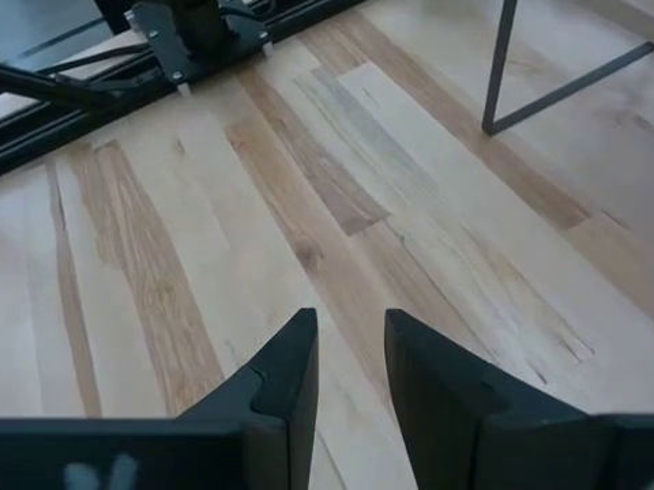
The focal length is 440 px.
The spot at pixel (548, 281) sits 31.2 cm from the camera.
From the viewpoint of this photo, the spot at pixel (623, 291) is 30.0 cm away.
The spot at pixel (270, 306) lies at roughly 33.5 cm from the camera.
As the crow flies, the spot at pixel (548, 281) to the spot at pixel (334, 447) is 18.3 cm.
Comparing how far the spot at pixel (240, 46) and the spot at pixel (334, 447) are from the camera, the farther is the spot at pixel (240, 46).
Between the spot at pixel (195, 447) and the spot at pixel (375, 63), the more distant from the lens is the spot at pixel (375, 63).
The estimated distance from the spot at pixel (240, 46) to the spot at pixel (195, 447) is 51.7 cm.
